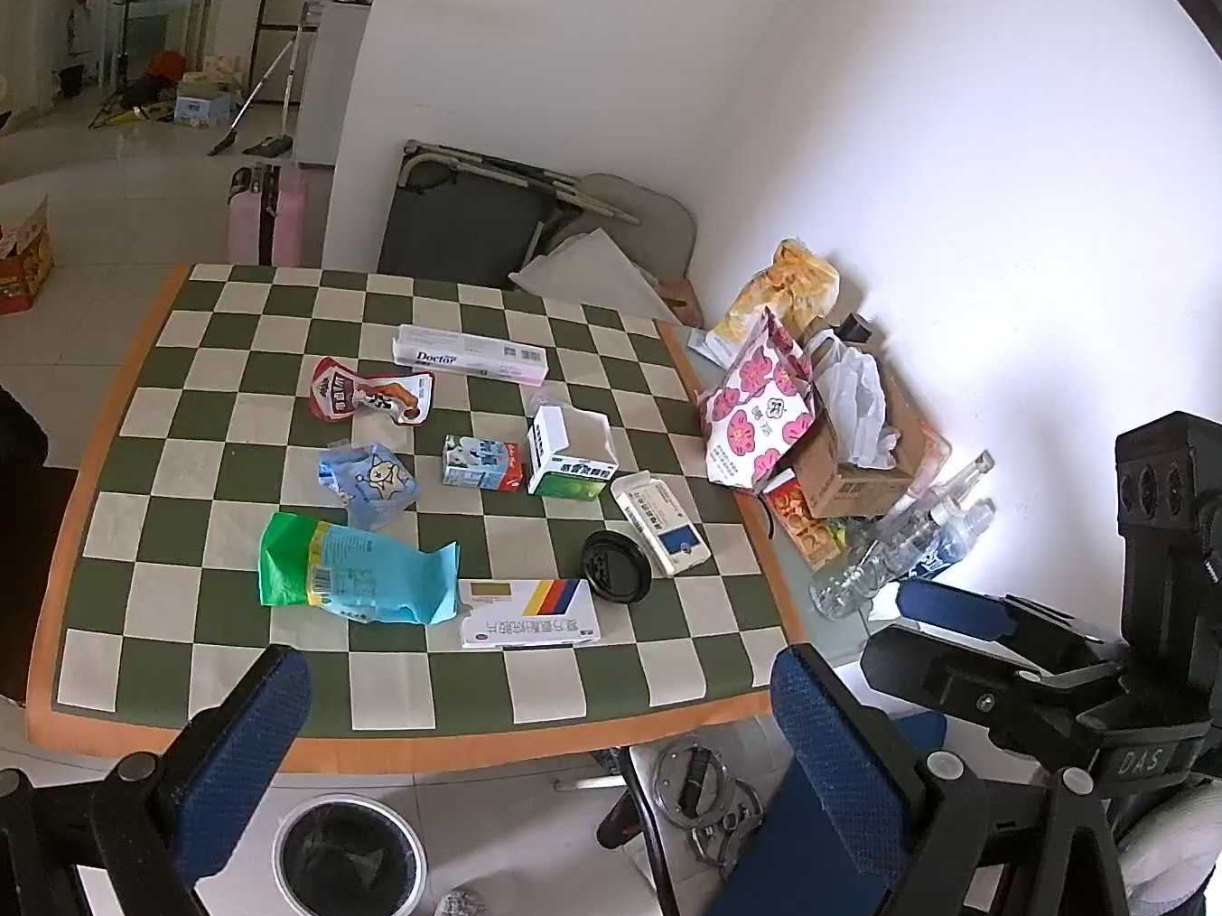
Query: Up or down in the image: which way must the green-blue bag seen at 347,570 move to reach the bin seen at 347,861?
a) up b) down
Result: b
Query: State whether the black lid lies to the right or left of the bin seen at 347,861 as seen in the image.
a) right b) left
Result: a
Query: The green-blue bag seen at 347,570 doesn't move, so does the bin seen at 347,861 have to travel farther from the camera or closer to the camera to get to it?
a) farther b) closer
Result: b
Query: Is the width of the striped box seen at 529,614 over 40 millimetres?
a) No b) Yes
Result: b
